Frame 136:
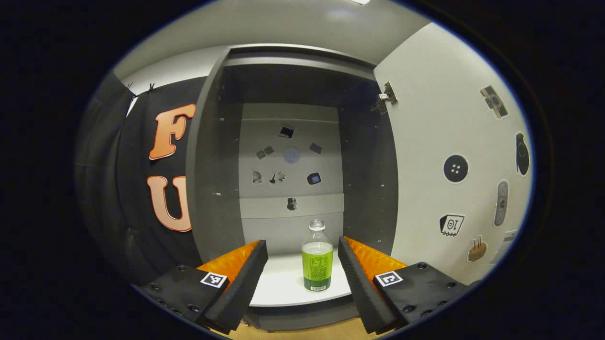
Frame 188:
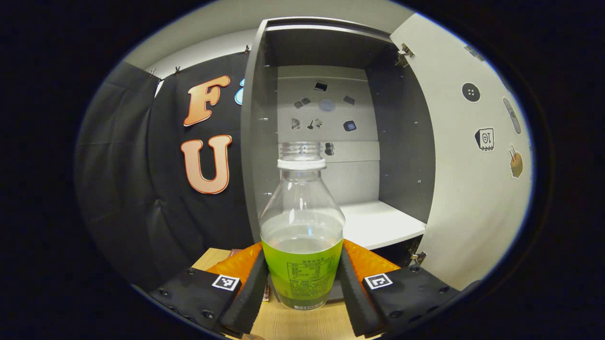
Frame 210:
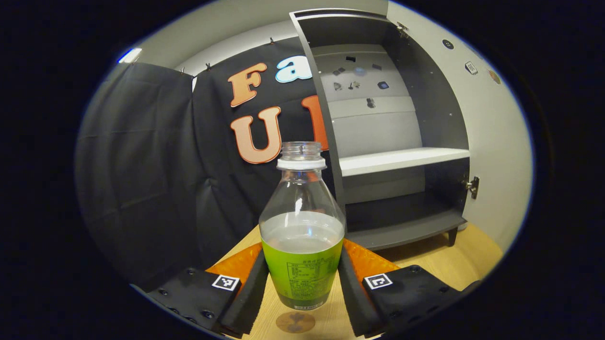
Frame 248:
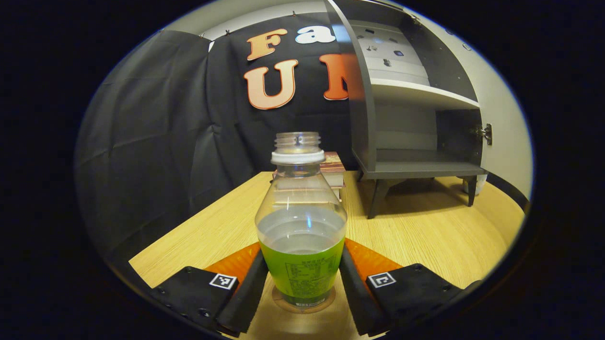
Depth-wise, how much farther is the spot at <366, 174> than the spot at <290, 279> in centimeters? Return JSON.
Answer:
{"estimate_cm": 17.0}
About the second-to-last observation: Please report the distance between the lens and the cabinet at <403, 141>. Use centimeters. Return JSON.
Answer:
{"estimate_cm": 47.0}
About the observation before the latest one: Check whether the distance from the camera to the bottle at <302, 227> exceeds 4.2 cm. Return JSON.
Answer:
{"estimate": true}
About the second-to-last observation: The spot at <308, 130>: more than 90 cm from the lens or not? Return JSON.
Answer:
{"estimate": false}
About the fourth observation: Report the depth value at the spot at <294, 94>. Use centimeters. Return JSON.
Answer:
{"estimate_cm": 64.3}
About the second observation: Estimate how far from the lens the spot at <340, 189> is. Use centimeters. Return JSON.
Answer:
{"estimate_cm": 48.9}
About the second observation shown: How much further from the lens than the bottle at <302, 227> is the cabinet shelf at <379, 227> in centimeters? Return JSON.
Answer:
{"estimate_cm": 20.0}
